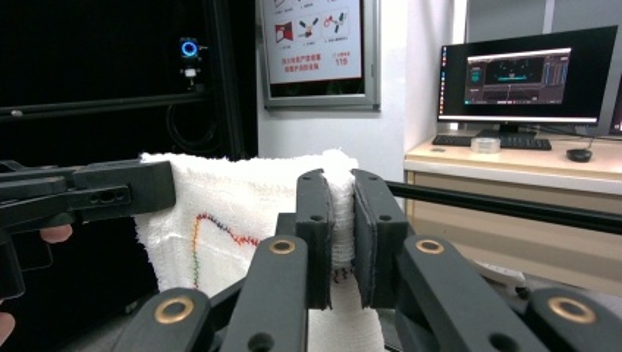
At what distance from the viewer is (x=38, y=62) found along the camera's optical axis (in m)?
0.98

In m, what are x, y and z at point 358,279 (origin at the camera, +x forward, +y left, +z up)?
(0.094, -0.014, -0.030)

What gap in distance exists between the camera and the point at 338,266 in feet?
0.34

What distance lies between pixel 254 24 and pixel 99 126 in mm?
700

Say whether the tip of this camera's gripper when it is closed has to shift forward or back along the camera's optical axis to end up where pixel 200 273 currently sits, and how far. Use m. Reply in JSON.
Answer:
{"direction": "forward", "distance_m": 0.052}

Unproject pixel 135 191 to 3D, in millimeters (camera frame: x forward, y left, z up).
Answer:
(148, 81, -7)

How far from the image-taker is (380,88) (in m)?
1.26

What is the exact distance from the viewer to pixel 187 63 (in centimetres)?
133.9

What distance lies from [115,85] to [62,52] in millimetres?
177

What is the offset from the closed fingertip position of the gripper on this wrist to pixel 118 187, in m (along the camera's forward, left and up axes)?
(0.029, 0.095, 0.004)

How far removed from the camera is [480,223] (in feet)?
3.96

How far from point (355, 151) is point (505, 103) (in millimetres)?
673

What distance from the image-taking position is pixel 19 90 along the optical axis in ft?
3.13

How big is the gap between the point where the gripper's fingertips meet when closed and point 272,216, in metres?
0.04

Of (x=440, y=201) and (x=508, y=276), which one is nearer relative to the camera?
(x=440, y=201)

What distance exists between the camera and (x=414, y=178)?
1287 mm

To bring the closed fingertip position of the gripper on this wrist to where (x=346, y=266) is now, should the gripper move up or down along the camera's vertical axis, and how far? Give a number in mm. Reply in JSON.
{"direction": "down", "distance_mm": 21}

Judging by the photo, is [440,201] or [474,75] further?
[474,75]

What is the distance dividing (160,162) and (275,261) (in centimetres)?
11.1

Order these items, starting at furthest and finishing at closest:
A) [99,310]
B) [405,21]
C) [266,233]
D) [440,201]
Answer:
[99,310] → [405,21] → [440,201] → [266,233]

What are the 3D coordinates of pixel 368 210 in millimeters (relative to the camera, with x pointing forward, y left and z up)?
(86, -16, -9)

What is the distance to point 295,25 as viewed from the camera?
1397 mm

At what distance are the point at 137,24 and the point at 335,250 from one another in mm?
1405

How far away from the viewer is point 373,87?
1.26 metres

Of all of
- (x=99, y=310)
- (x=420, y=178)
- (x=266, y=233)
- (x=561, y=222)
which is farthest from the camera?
(x=99, y=310)

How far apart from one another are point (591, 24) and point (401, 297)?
178.4 centimetres

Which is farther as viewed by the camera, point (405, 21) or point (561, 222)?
point (405, 21)
